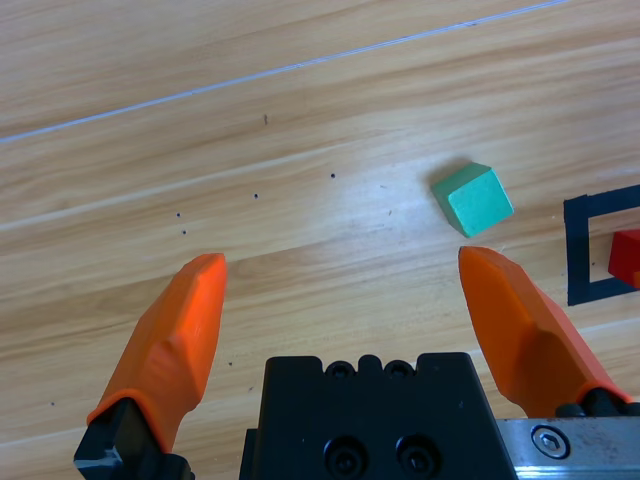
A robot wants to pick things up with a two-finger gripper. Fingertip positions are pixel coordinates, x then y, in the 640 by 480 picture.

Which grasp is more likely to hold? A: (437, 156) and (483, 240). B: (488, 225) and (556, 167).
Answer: A

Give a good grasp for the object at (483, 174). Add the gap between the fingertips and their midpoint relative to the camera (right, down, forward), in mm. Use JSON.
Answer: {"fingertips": [[432, 216], [500, 176]], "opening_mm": 63, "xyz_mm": [121, -38, 323]}

